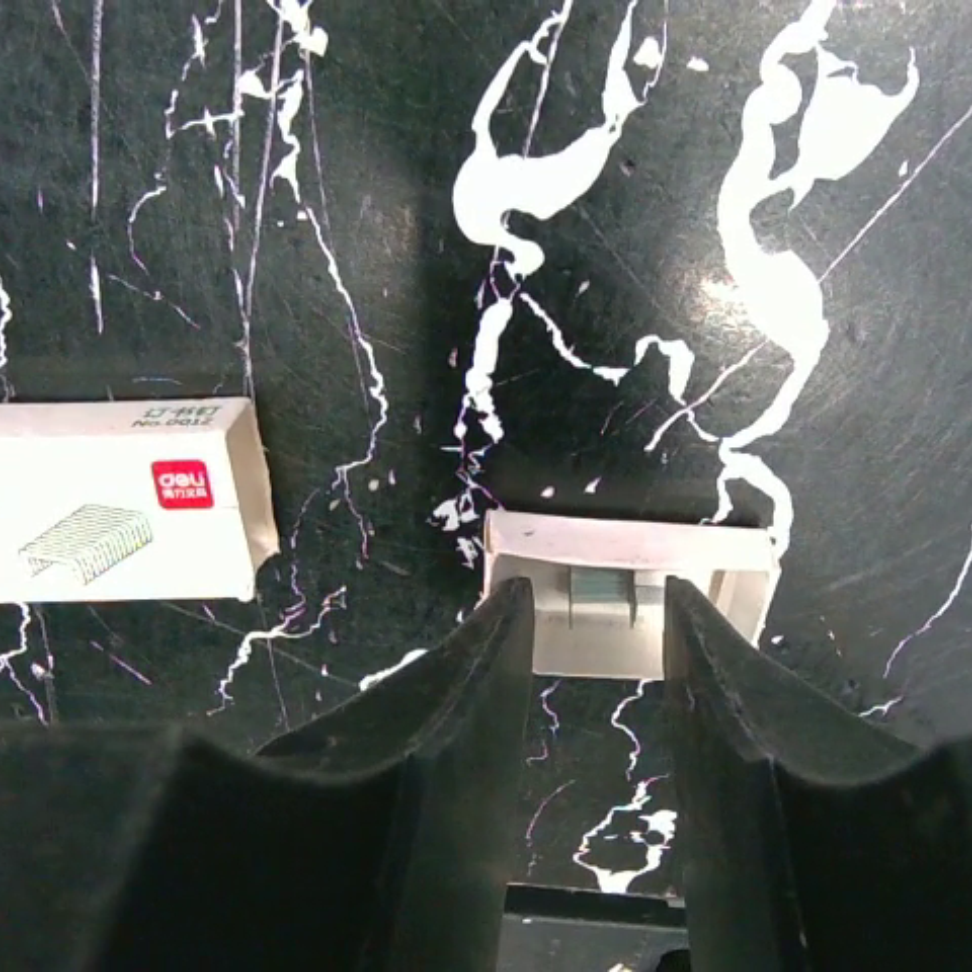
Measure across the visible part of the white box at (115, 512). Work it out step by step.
Physical span: about 3.2 cm
Edges: (114, 403), (117, 597)
Apparent span = sqrt((117 - 114)^2 + (597 - 403)^2) = 194 px
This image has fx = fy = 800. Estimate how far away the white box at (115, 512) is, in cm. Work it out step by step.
Distance = focal length * physical span / apparent span = 800 * 3.2 / 194 = 13.2 cm
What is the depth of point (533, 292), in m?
0.128
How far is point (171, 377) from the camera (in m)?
0.131
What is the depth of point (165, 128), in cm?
11.1
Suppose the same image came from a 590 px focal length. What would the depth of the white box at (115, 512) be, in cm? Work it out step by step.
Distance = focal length * physical span / apparent span = 590 * 3.2 / 194 = 9.7 cm
